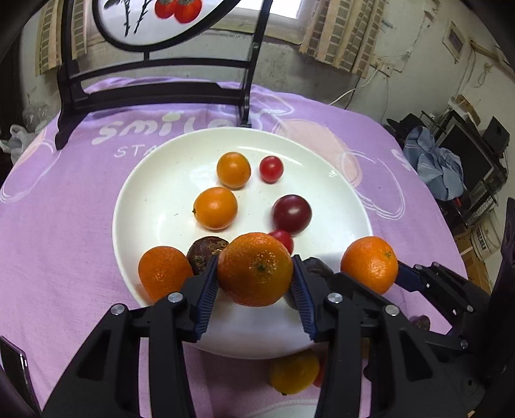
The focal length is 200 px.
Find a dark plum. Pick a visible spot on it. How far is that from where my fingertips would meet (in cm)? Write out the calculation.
Where the fingertips would meet: at (254, 263), depth ~ 13.1 cm
Dark plum: at (291, 214), depth ~ 17.3 cm
Forward = object depth - fingertip depth = 17.3 - 13.1 = 4.2 cm
Right of the fingertips ~ 3.3 cm
Down from the fingertips ~ -3.3 cm
Distance = sqrt(forward**2 + right**2 + down**2) = sqrt(4.2**2 + 3.3**2 + (-3.3)**2) = 6.3 cm
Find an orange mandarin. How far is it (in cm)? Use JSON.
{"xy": [254, 268], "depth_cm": 9.5}
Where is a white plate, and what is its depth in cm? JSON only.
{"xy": [151, 193], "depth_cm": 18.4}
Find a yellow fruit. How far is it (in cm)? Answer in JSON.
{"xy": [294, 371], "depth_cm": 10.0}
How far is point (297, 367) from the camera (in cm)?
10.2
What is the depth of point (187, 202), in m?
0.196
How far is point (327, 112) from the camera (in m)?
0.402
